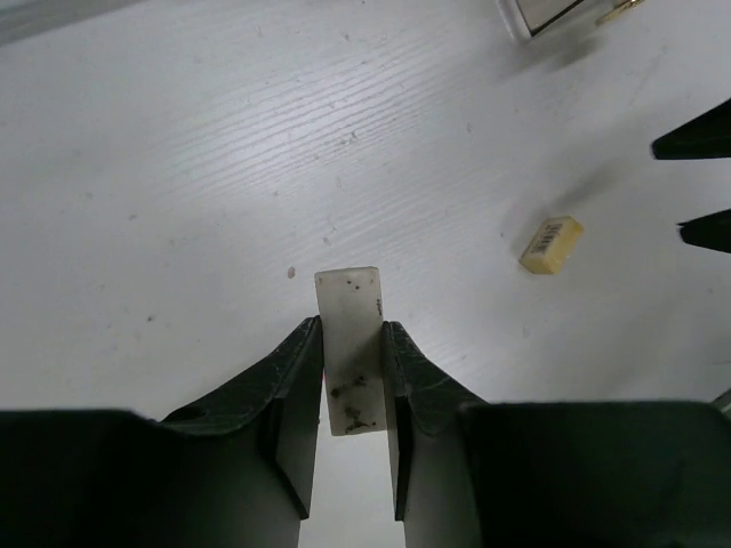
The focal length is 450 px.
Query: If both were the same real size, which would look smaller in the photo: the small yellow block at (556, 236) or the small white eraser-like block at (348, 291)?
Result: The small yellow block
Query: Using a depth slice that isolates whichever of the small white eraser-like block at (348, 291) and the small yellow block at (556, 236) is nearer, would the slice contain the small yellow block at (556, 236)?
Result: No
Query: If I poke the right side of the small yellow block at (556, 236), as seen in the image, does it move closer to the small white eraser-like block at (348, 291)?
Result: Yes
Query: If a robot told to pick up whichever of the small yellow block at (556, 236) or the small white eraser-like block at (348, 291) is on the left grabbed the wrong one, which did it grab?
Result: The small yellow block
